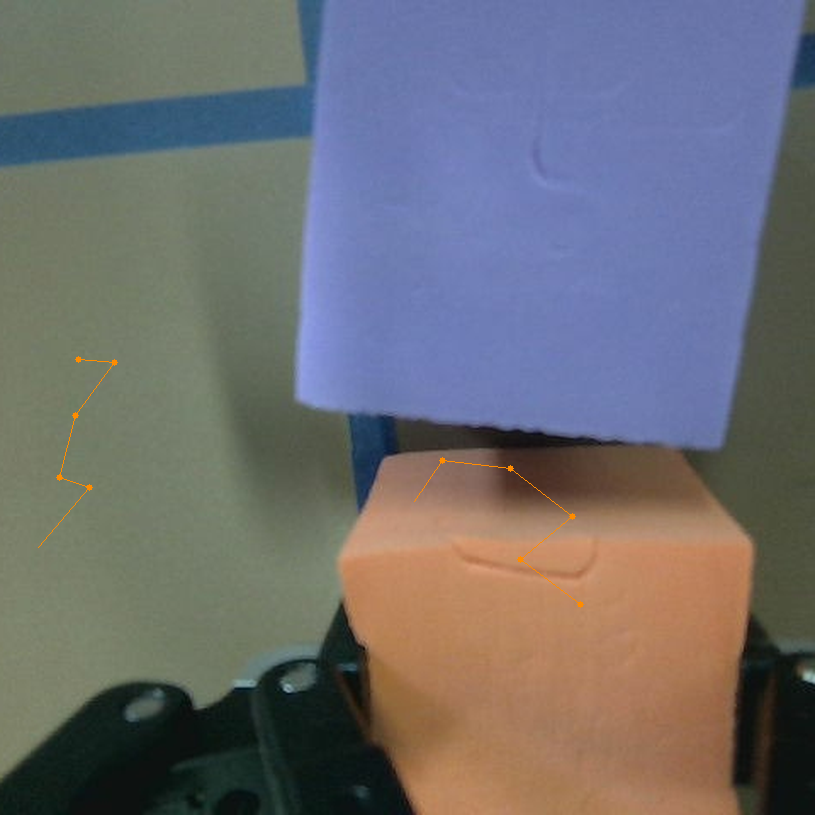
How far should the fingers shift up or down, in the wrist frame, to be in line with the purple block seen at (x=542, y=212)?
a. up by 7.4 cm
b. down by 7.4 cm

a. up by 7.4 cm

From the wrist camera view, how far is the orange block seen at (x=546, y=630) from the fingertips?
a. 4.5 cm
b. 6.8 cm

a. 4.5 cm

